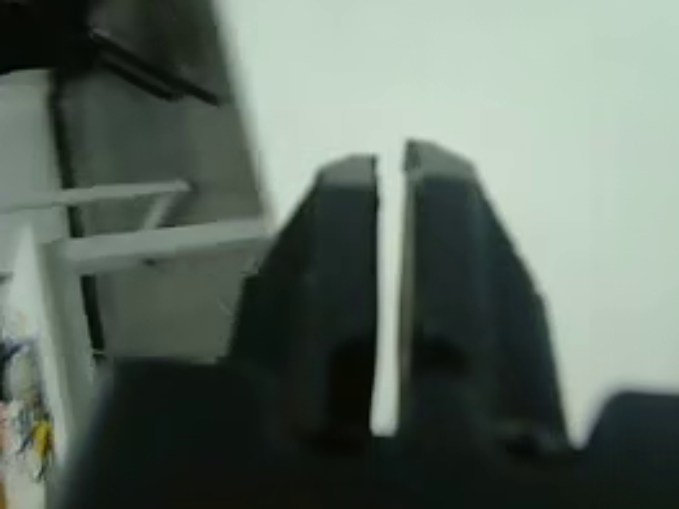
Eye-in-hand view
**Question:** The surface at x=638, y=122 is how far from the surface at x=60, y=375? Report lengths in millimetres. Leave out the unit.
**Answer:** 1221

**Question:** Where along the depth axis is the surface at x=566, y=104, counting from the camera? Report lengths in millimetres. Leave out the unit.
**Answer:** 246

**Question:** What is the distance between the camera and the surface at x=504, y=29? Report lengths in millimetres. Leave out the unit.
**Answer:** 267

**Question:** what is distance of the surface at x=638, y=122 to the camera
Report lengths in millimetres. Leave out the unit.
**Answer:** 223

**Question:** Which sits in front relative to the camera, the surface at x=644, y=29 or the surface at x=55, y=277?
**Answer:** surface at x=644, y=29

